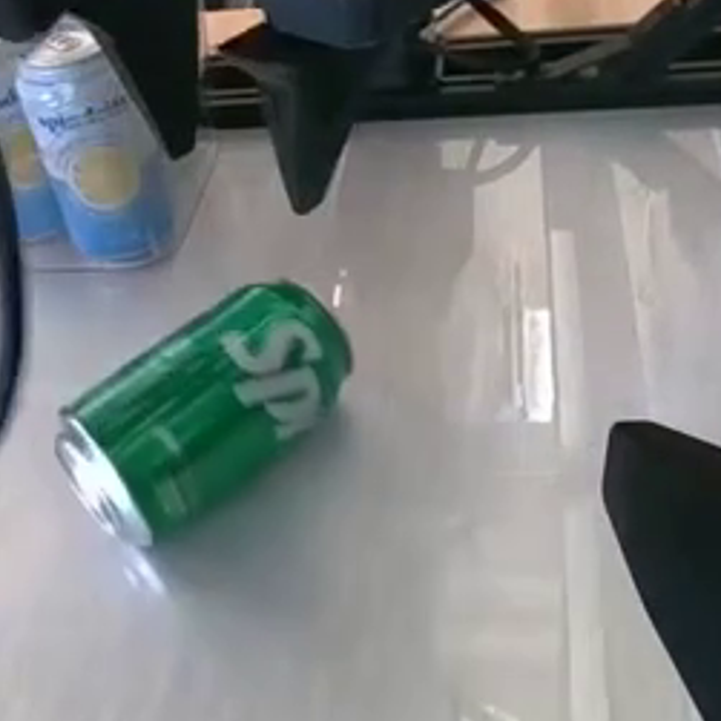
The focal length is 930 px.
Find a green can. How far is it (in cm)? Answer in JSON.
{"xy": [176, 429], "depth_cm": 34.7}
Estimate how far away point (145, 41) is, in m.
0.322
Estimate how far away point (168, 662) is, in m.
0.346
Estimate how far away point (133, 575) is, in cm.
37.8
